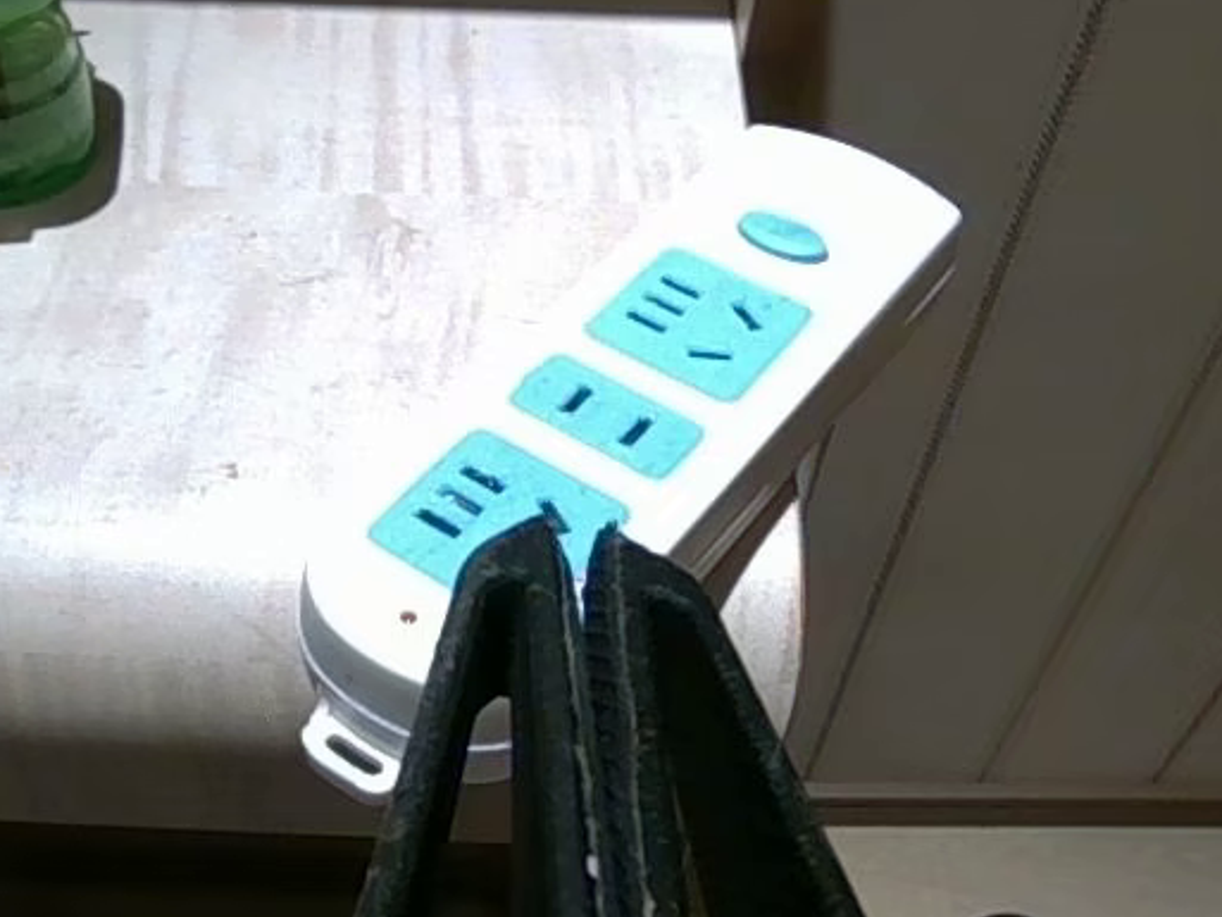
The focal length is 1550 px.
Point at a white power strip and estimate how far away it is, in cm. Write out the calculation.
Location: (646, 410)
Opposite edges: (510, 345), (706, 569)
Size in the image = sqrt((706 - 510)^2 + (569 - 345)^2) = 298 px
True size: about 5.5 cm
Distance from the camera = focal length * true size / size in the image = 1550 * 5.5 / 298 = 28.6 cm
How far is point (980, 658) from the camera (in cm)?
97.6
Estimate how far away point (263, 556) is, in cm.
29.6
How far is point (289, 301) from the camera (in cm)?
33.7
